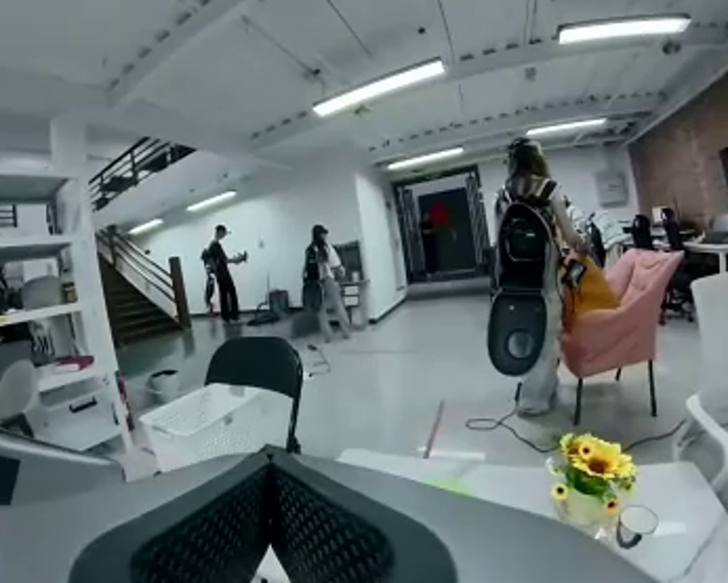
Out of the spot at (459, 91) and the spot at (453, 407), closest to the camera is the spot at (453, 407).
A string stretched from the spot at (358, 70) to the spot at (459, 91) would measure 5 feet.
The spot at (116, 55) appears at a camera distance of 5 feet.
Of the spot at (318, 200) and the spot at (358, 70), the one sitting further away is the spot at (318, 200).
Comparing the spot at (369, 45) with the spot at (522, 491), the nearer to the camera is the spot at (522, 491).
The distance of the spot at (453, 407) from the spot at (369, 45) is about 10 feet.
